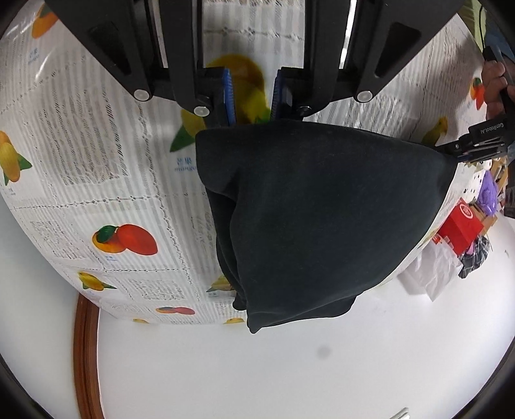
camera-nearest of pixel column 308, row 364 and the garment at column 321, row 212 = The garment at column 321, row 212
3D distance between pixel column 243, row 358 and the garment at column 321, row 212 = 0.46 m
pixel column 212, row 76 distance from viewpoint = 0.07 m
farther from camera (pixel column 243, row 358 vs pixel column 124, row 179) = Pixel column 243, row 358
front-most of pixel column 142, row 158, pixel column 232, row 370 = Pixel column 142, row 158
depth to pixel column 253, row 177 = 0.09 m
